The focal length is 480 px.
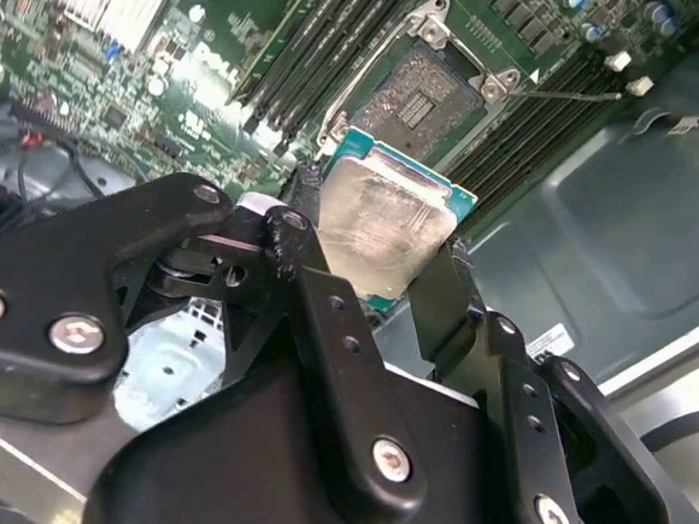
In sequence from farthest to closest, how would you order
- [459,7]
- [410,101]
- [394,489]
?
[410,101] → [459,7] → [394,489]

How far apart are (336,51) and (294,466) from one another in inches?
9.15

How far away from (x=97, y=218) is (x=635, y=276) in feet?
0.702

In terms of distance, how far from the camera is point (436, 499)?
0.225ft

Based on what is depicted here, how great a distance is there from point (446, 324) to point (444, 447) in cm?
5.5

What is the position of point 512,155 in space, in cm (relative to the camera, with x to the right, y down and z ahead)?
(9.7, -6.3, 28.4)

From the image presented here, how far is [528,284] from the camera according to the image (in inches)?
10.19

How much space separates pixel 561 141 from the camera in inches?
11.00

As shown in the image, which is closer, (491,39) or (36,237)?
(36,237)

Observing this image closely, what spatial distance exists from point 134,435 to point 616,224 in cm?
24.0

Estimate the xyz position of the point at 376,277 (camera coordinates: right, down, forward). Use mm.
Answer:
(9, 5, 156)

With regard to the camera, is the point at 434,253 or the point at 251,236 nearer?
the point at 251,236

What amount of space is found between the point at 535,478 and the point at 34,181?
1.056 ft

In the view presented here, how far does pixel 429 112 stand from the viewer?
0.874 feet

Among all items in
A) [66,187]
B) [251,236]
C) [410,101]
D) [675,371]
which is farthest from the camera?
[66,187]

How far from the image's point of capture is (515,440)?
0.078 meters

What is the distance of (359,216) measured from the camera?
0.143 metres

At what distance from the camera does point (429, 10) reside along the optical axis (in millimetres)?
240

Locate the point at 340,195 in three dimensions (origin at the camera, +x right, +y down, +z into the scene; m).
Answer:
(-0.003, -0.019, 0.139)

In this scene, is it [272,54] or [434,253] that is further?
[272,54]

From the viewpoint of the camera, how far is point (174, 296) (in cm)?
9.7

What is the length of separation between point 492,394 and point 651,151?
0.702 feet

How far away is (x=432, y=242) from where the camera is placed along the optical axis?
0.486 feet
